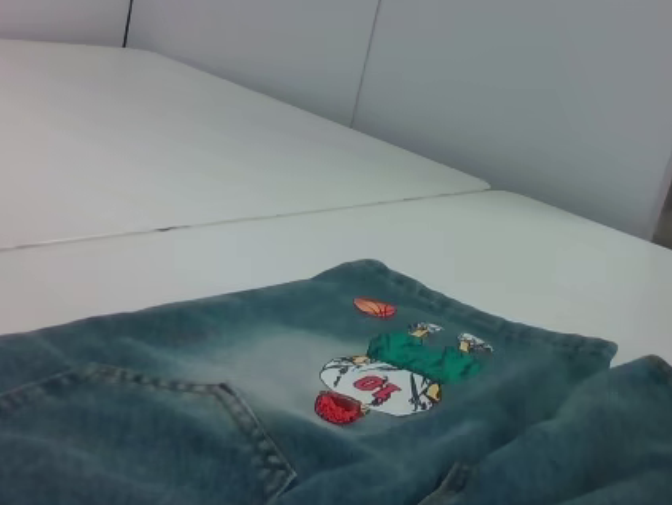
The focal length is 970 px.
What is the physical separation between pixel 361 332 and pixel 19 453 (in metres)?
0.245

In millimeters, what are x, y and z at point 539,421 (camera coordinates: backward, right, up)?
(-497, 103, -86)

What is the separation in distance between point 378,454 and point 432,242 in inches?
15.25

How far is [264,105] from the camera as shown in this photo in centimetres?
120.6

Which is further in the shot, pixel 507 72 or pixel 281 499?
pixel 507 72

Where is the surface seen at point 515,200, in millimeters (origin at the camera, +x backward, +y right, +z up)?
(-1007, 187, 54)

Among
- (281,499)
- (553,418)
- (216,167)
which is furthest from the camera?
(216,167)

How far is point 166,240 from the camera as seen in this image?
657mm

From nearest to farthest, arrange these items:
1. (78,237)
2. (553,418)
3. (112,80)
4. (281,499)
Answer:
(281,499) < (553,418) < (78,237) < (112,80)

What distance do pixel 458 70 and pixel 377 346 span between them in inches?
23.83

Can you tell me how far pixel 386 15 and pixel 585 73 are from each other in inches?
10.14

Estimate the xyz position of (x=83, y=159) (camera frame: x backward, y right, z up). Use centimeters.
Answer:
(-79.4, -20.7, 7.6)

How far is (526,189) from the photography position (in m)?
1.063

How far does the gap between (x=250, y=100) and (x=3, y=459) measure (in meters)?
0.882

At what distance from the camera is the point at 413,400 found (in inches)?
19.71

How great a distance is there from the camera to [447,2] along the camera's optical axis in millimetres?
1091

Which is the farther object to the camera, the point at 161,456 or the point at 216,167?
the point at 216,167

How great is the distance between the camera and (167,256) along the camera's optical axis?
629 mm

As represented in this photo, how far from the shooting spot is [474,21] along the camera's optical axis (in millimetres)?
1074

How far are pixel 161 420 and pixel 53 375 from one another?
0.182ft

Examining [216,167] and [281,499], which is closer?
[281,499]

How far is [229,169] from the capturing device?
0.871 metres

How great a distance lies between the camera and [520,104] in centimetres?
105.5
